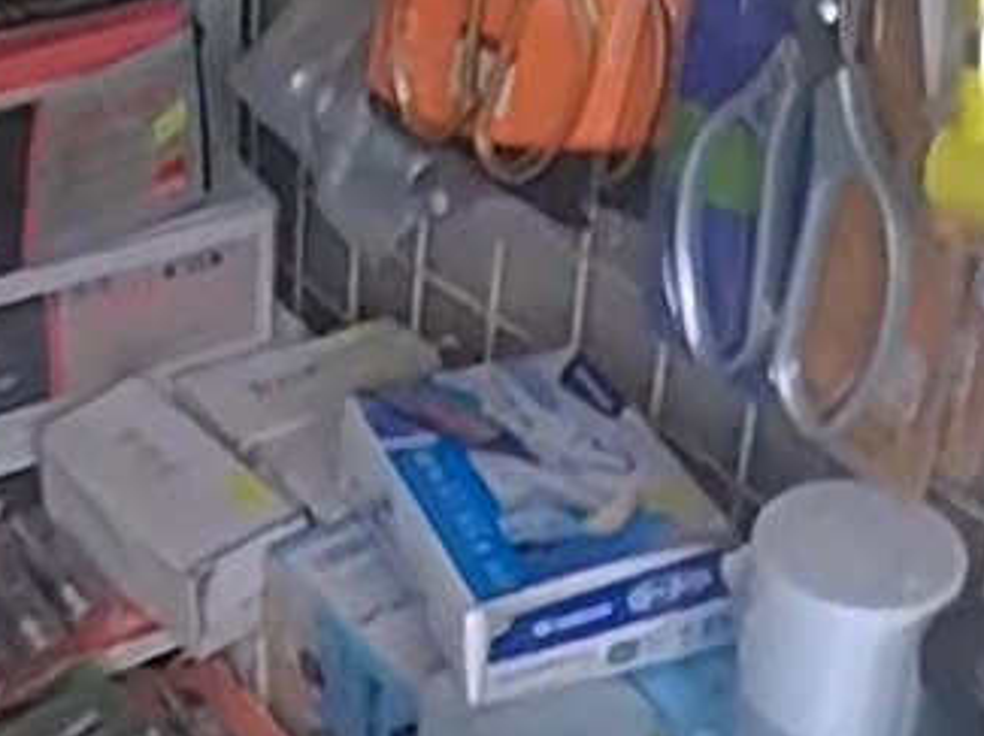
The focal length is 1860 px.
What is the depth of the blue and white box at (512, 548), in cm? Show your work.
Edge pixels: (415, 587), (722, 512)
Actual size: about 11.5 cm
Size in pixels = sqrt((722 - 415)^2 + (587 - 512)^2) = 316 px
Depth = focal length * actual size / size in pixels = 1860 * 11.5 / 316 = 67.7 cm
